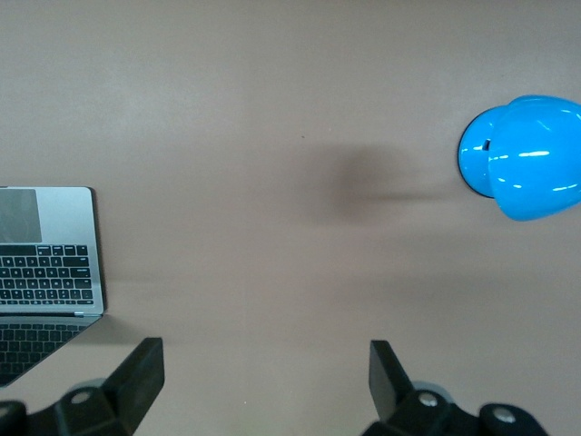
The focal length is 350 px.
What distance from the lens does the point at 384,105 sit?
1.741 feet

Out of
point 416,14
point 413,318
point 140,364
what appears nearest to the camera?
point 140,364

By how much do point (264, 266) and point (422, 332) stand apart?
0.962 feet

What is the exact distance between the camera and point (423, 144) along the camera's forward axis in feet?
1.779

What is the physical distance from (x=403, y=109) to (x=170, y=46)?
35.9 centimetres

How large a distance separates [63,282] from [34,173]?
17.6cm

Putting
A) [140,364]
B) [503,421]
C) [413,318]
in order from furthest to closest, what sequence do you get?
[413,318]
[140,364]
[503,421]

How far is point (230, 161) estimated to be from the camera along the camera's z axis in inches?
21.31

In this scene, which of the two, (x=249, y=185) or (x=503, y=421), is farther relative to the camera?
(x=249, y=185)

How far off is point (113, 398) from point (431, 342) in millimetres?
593

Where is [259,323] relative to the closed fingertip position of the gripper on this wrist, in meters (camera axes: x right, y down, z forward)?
(-0.045, 0.115, 0.426)

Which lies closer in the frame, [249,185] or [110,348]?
[249,185]

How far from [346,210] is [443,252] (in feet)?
0.580

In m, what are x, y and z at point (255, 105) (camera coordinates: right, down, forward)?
(-0.056, -0.171, 0.528)

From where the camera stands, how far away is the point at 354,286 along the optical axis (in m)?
0.581

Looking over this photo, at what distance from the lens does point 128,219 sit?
554 mm

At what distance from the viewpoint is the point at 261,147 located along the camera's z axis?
53.8cm

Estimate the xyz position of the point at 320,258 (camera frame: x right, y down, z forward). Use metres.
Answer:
(0.044, 0.063, 0.571)

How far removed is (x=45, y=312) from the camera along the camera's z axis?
22.52 inches

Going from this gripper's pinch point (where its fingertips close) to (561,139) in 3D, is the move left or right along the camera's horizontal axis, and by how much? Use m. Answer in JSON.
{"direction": "right", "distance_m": 0.242}

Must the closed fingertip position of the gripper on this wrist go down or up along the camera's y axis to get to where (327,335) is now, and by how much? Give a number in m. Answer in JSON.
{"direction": "down", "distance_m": 0.137}

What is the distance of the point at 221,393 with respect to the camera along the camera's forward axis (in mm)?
611

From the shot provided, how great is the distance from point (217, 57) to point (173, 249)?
0.989 ft

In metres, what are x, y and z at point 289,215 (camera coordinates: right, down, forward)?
(-0.006, -0.006, 0.558)

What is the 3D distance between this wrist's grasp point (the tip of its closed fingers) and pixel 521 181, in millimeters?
281

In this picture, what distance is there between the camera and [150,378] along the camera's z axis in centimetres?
13.6

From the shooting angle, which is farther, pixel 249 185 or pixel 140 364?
pixel 249 185
